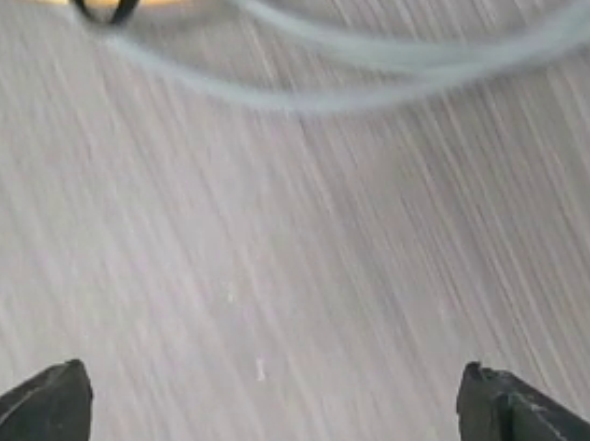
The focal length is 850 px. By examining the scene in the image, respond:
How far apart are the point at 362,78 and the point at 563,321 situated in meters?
0.124

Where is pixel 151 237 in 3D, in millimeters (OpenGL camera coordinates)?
(-59, -7, -347)

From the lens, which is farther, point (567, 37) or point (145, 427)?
point (145, 427)

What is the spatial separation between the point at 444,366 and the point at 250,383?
80 millimetres

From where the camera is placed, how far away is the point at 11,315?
1.168 ft

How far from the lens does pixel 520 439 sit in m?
0.113

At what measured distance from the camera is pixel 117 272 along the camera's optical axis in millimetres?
350

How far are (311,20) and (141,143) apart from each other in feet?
0.274

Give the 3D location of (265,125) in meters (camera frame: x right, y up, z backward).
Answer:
(-0.012, 0.037, -0.340)

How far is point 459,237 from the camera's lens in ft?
1.093

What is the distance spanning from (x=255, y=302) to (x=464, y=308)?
3.31 inches

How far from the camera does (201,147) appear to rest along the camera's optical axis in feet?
1.124

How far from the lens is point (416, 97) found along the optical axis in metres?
0.330

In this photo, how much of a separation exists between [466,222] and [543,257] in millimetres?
33

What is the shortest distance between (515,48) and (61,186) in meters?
0.189

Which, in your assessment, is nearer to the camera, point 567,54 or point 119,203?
point 567,54

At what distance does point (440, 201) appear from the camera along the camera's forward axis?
33.3 centimetres

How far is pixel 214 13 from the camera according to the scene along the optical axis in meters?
0.339

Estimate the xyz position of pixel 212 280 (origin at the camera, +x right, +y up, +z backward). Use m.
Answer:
(-0.034, -0.025, -0.345)

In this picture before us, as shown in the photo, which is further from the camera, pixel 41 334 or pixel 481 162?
pixel 41 334

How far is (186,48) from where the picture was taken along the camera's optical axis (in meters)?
0.341
